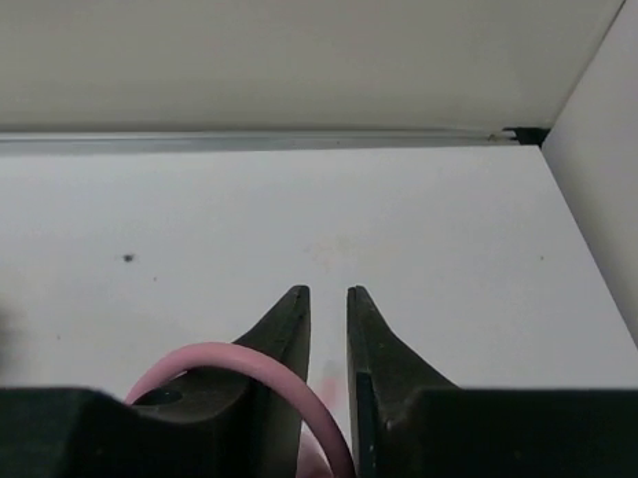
Estimate the camera's range to the spot at pixel x=503, y=202. Give it in centimeters.
Approximately 66.1 cm
Which one is closer up, the spot at pixel x=220, y=66 or the spot at pixel x=534, y=120?
The spot at pixel x=220, y=66
Camera distance of the spot at pixel x=52, y=232 in centimeters?
Approximately 57.3 cm
depth of the spot at pixel x=161, y=77
Give it in centimeters.
Approximately 61.6 cm
Estimate the distance from the camera to the spot at pixel x=74, y=146. Give it in centimeters.
Approximately 64.3 cm
Find the depth of the spot at pixel x=149, y=151. Give it in centimeters.
Approximately 65.0 cm
